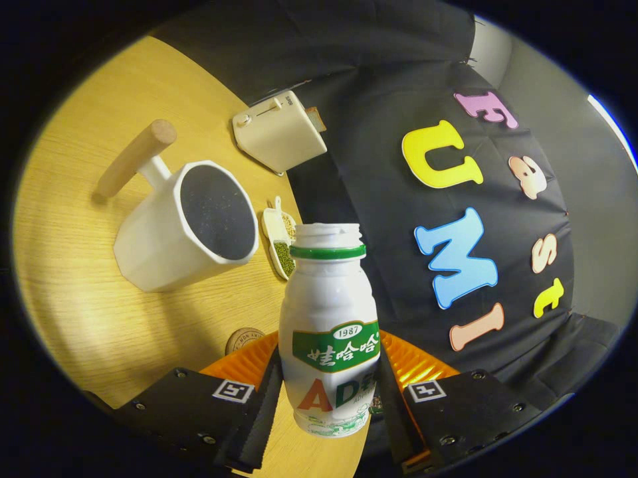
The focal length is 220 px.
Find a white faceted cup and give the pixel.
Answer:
(185,228)

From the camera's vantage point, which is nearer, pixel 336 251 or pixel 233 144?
pixel 336 251

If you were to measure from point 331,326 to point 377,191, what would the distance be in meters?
0.643

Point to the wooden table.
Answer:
[94,312]

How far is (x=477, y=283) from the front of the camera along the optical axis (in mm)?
598

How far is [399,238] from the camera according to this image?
2.150 feet

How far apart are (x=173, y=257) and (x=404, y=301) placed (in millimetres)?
701

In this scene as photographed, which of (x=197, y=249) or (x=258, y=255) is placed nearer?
(x=197, y=249)

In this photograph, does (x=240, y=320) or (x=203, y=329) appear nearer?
(x=203, y=329)

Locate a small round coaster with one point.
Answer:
(242, 340)

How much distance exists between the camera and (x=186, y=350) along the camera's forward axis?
128 millimetres

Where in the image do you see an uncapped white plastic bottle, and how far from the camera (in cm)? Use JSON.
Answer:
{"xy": [328, 332], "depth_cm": 8.7}

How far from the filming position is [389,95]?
634 millimetres

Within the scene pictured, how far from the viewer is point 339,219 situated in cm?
69.2

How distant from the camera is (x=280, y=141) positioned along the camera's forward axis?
0.410m

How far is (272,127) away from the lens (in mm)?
364

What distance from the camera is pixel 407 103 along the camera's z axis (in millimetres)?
622

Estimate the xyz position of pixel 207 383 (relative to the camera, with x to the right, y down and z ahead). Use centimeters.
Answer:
(-4.9, 6.9, 6.3)

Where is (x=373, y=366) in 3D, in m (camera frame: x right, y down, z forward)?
(0.029, 0.079, 0.097)

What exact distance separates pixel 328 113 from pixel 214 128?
51.9 centimetres

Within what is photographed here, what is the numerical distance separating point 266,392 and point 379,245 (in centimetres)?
63.9
